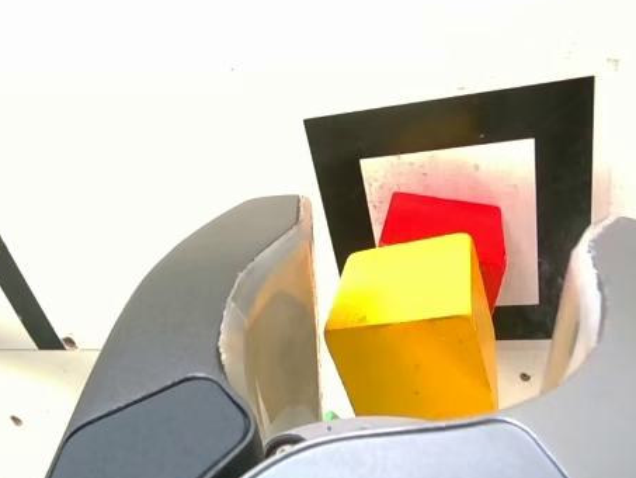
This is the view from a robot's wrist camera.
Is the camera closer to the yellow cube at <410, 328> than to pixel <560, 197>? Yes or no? Yes.
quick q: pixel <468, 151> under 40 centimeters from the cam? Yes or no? Yes.
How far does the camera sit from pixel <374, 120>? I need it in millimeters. 199 millimeters.
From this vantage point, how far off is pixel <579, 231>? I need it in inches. 8.0 inches.
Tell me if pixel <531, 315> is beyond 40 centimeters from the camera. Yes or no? No.
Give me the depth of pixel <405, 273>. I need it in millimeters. 159 millimeters.
